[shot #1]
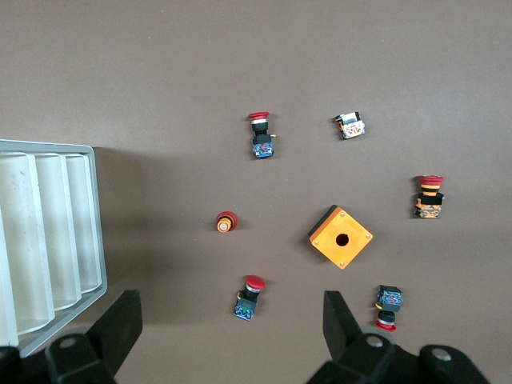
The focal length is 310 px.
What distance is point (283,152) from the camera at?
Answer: About 56.1 cm
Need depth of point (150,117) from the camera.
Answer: About 56.1 cm
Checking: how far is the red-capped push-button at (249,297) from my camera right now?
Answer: About 57.8 cm
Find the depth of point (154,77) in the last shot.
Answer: About 55.2 cm
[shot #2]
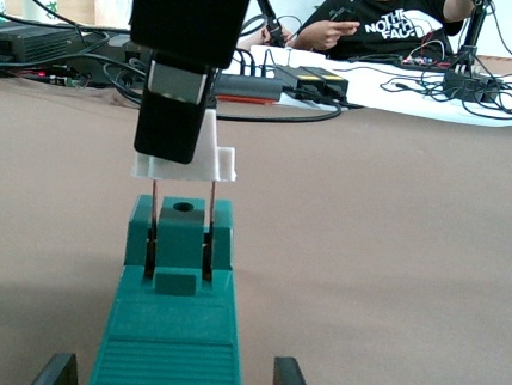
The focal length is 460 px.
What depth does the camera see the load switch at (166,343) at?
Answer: About 13.7 cm
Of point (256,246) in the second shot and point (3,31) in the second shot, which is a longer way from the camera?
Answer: Point (3,31) in the second shot
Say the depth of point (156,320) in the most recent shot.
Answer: About 14.6 cm
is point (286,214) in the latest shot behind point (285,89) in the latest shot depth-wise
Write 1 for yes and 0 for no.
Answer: 0
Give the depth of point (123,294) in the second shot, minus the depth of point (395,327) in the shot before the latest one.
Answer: -41.9 cm
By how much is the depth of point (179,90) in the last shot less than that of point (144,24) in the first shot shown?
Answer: 38.6 cm
